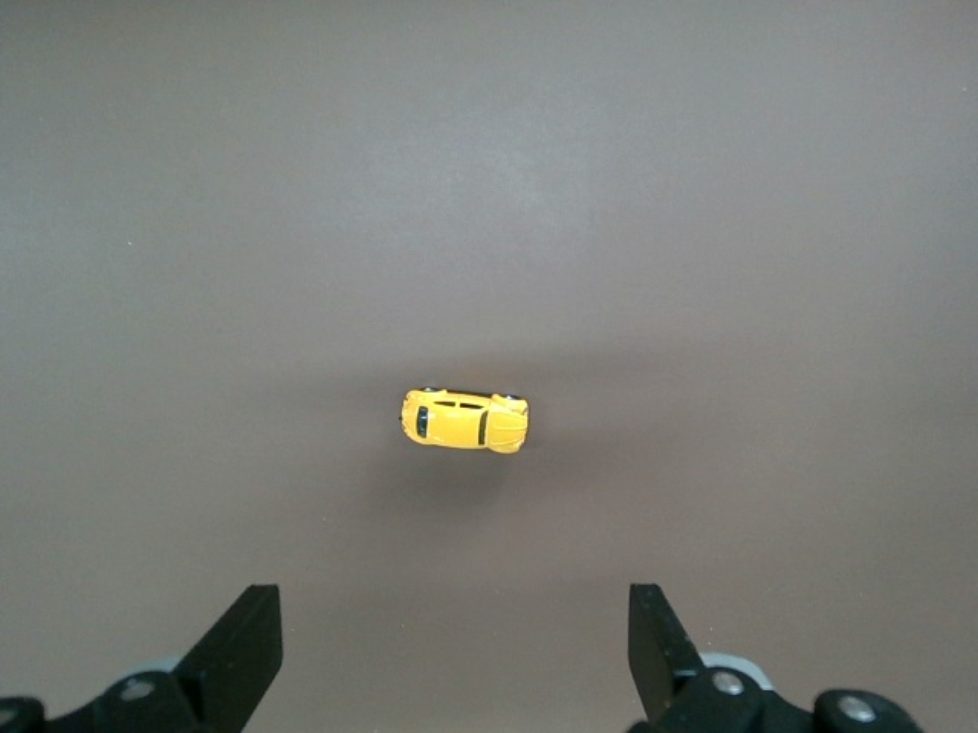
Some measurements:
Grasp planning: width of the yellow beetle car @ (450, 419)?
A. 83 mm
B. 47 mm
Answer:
B
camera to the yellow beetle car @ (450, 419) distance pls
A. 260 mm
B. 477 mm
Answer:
B
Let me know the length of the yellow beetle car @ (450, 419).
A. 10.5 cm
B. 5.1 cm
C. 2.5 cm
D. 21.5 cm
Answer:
A
